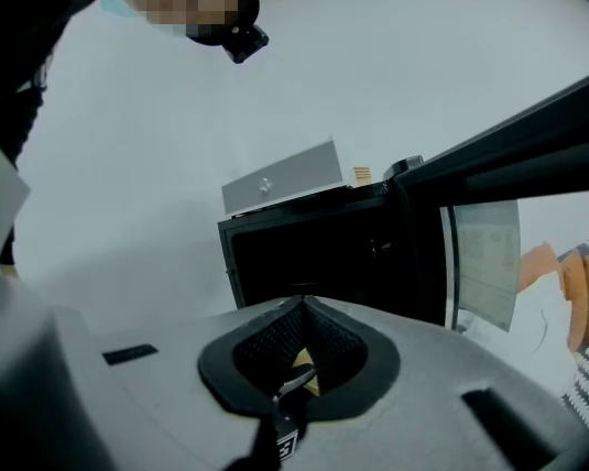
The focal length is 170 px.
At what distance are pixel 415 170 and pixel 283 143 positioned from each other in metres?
0.56

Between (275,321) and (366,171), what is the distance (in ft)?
1.28

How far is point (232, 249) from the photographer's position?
0.33 metres

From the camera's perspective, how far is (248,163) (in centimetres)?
65.0

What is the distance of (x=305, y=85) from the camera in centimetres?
50.5

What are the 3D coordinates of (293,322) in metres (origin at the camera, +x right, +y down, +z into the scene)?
(-0.001, 0.054, 0.097)

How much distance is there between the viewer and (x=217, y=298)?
0.65 m

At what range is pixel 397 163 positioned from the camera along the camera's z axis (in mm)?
158

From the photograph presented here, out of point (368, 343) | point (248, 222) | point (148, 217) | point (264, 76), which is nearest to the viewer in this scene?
point (368, 343)

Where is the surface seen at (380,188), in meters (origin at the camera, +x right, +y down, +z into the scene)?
(0.114, -0.061, 0.199)

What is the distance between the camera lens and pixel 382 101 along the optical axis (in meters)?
0.41

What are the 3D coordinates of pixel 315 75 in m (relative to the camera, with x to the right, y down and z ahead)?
(0.076, -0.631, 0.482)

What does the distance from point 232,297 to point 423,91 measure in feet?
3.60

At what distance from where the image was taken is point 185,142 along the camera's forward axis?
571 mm

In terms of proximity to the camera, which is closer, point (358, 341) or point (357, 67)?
point (358, 341)

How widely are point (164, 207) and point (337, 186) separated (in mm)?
603

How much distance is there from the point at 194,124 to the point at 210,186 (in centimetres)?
30.5

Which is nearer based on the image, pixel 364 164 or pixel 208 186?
pixel 364 164

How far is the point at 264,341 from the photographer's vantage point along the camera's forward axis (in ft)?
0.25

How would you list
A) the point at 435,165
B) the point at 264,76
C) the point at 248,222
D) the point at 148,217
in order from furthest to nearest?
1. the point at 264,76
2. the point at 148,217
3. the point at 248,222
4. the point at 435,165

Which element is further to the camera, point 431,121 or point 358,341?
point 431,121

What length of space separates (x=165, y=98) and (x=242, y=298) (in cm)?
83.6

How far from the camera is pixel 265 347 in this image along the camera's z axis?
0.250 feet
